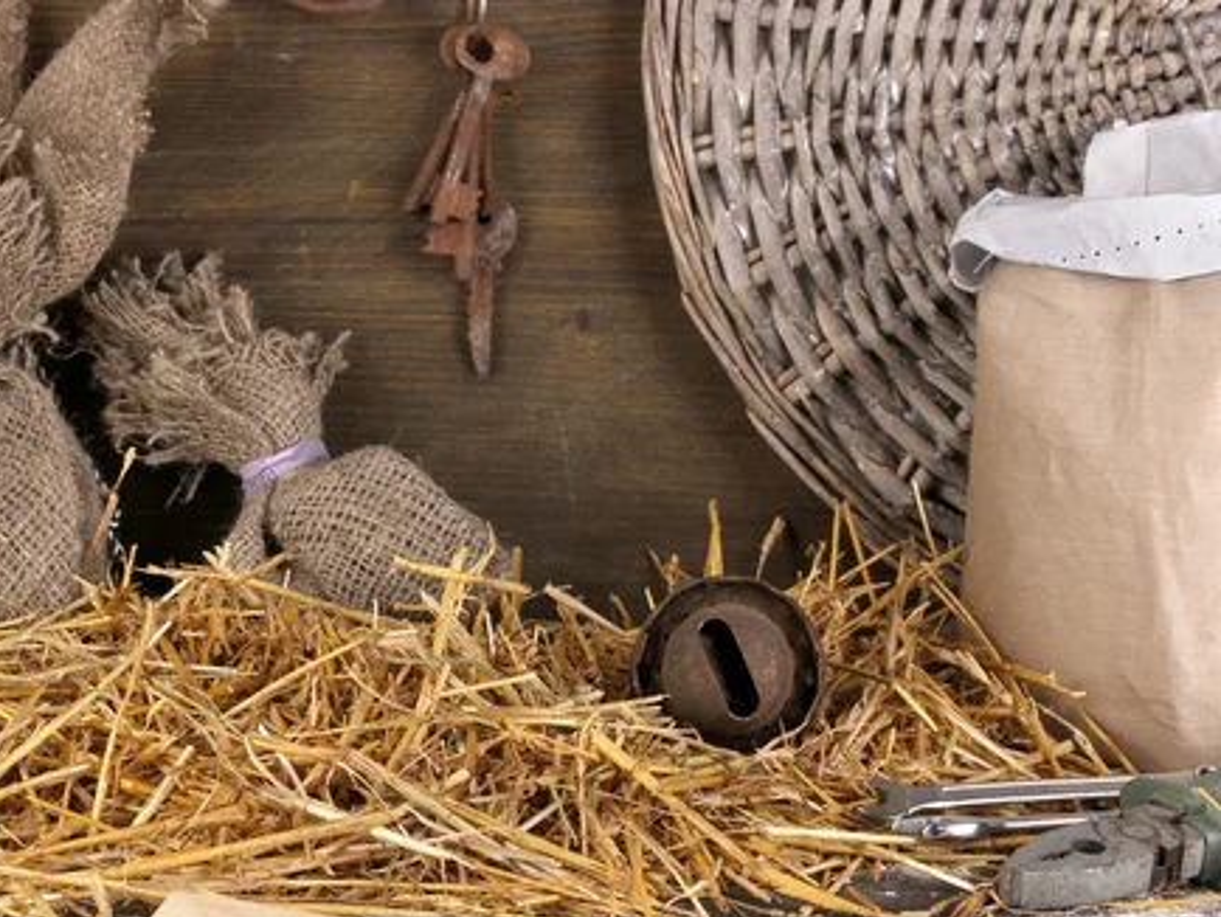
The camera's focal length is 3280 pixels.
I want to know how far the small burlap sack at x=271, y=437 is from the camera. Use cm.
100.2
At what distance from the camera does the rusty key at x=468, y=130 appear? Use cm.
102.3
Calculate the distance from the rusty key at x=468, y=130 to the rusty iron weight at x=732, y=662. Use cm.
20.1
Depth reading at the hanging keys at x=471, y=175? Use cm.
103.1
